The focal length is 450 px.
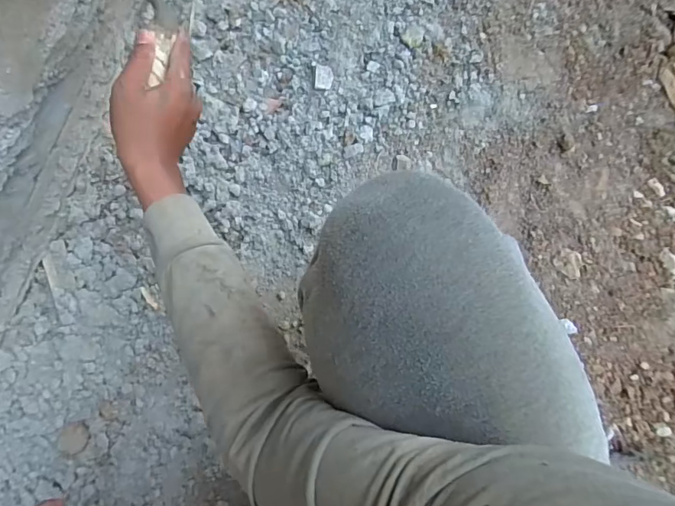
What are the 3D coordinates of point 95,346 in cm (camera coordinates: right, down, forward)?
(-33.9, 13.0, 60.7)

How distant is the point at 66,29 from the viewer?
438 millimetres

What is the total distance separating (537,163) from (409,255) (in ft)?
1.60

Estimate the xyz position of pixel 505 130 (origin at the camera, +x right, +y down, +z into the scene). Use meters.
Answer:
(0.233, -0.173, 0.645)

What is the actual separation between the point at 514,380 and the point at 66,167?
0.59m

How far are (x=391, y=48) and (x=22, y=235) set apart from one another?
553 millimetres

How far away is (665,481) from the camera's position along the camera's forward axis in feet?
2.25

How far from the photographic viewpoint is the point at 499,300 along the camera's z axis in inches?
10.22

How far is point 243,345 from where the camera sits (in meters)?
0.37

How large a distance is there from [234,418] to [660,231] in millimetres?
635

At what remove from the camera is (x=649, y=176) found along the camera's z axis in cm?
65.5

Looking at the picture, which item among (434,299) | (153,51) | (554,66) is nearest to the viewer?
(434,299)

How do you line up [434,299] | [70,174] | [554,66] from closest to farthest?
1. [434,299]
2. [70,174]
3. [554,66]

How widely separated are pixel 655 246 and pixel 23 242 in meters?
0.86

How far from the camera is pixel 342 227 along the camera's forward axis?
27.0 centimetres

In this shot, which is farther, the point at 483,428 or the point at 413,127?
the point at 413,127

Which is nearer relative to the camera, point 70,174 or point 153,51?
point 153,51

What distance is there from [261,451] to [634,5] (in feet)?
2.46

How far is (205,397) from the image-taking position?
37.5 cm

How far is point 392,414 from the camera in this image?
287 mm

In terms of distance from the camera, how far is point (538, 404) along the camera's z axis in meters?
0.28

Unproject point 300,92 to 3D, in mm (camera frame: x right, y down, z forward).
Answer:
(-52, -221, 608)

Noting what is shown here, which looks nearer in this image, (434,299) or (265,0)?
(434,299)
